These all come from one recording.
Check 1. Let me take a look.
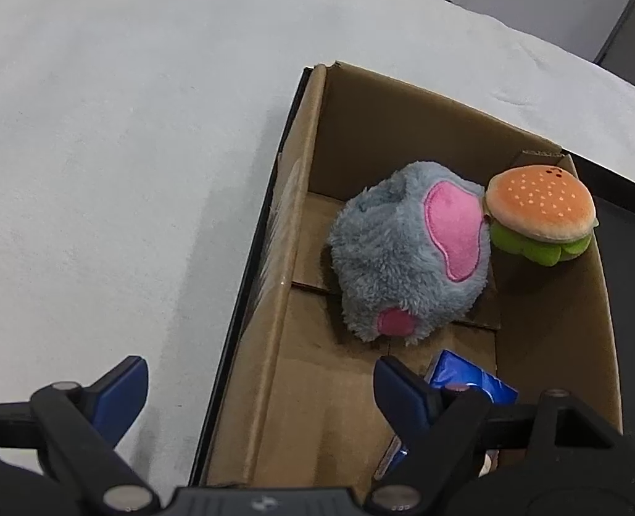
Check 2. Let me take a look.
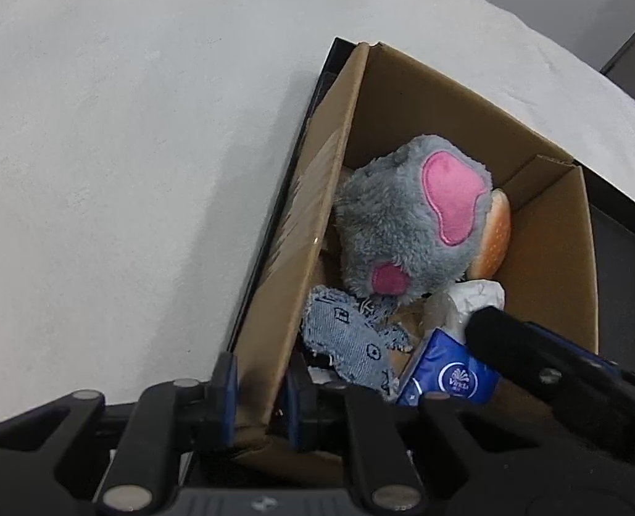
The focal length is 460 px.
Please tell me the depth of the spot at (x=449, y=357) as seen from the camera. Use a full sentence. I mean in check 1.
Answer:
Measured from the camera, the spot at (x=449, y=357) is 22 cm away.
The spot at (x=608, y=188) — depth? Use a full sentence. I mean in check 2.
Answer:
The spot at (x=608, y=188) has a depth from the camera of 38 cm.
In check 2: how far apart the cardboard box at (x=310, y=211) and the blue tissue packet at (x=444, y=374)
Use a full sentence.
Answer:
The vector from the cardboard box at (x=310, y=211) to the blue tissue packet at (x=444, y=374) has a length of 12 cm.
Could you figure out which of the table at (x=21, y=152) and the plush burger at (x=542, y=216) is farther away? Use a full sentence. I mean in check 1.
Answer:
For the table at (x=21, y=152) versus the plush burger at (x=542, y=216), the deeper object is the table.
